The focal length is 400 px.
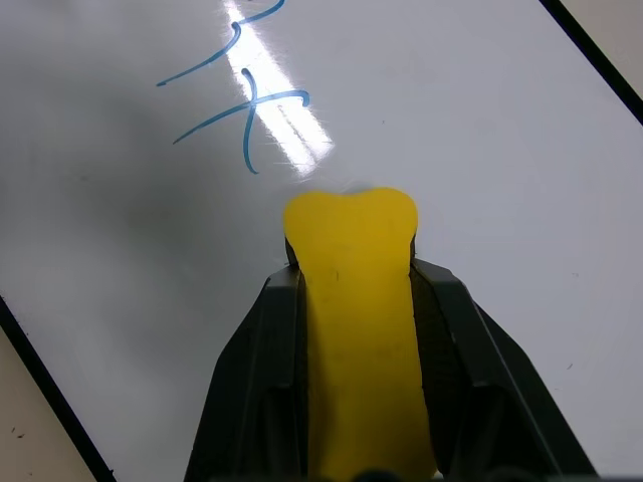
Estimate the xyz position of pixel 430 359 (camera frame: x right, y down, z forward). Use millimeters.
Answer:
(22, 23, 77)

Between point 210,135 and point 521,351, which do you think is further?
point 210,135

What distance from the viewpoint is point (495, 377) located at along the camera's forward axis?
6.2 cm

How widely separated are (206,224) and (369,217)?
0.055 metres

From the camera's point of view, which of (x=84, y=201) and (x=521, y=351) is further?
(x=84, y=201)

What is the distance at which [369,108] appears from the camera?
128 millimetres

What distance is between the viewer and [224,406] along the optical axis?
61 millimetres

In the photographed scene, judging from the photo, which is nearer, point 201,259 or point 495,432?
point 495,432

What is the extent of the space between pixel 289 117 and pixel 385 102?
31mm

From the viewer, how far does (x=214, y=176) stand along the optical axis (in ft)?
0.415

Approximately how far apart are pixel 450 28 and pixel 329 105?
48 millimetres

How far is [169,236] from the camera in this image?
4.92 inches

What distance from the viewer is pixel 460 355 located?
0.213 ft

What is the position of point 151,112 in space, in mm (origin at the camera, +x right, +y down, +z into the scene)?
(-53, -41, 127)

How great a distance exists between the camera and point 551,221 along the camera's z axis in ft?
0.411

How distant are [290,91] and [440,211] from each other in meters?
0.061

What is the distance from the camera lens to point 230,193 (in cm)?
12.6

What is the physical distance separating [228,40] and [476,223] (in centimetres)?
10.0

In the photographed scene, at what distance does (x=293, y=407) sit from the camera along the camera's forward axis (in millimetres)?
63

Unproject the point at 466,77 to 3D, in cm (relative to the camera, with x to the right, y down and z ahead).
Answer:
(4.9, -5.3, 12.8)
